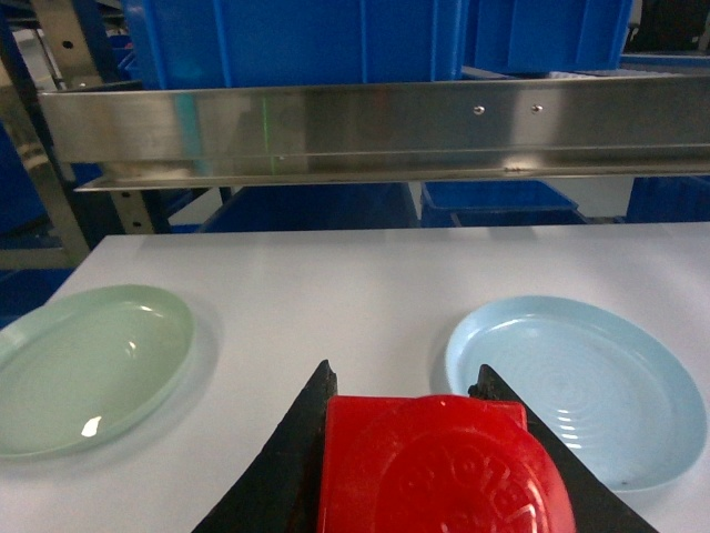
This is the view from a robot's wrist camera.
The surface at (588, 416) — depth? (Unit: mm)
332 mm
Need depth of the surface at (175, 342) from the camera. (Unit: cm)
39.8 cm
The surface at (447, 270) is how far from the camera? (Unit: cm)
48.9 cm
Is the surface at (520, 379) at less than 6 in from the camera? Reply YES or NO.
NO
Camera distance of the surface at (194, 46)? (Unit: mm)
420 mm
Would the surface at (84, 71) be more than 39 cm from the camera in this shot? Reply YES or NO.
YES
